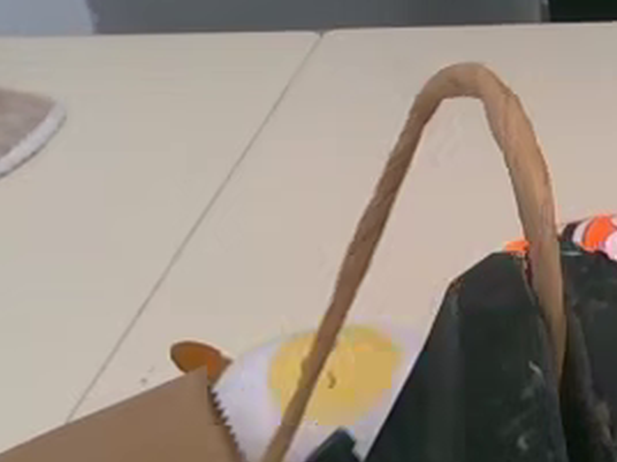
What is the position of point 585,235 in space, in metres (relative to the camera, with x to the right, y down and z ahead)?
(0.112, 0.002, 0.355)

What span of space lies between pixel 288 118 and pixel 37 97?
6.87 inches

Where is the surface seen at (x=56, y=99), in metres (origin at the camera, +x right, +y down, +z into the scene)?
(-0.165, -0.088, 0.637)

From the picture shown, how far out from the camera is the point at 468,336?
0.071m

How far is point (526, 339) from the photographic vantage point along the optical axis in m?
0.069

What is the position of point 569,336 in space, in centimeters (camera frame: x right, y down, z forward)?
(2.1, 0.9, 7.1)

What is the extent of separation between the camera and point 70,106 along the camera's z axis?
0.648 meters

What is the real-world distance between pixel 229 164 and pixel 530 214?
0.473 meters

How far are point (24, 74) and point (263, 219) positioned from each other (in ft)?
1.005

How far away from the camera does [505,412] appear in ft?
0.207

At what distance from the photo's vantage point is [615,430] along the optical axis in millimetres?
61

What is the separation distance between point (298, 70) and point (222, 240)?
210 mm

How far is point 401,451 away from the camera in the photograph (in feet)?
0.217

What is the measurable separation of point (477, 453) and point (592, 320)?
0.69 inches

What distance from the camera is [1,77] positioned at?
0.711 meters

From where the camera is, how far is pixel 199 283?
448 millimetres

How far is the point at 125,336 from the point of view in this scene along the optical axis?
1.390 feet
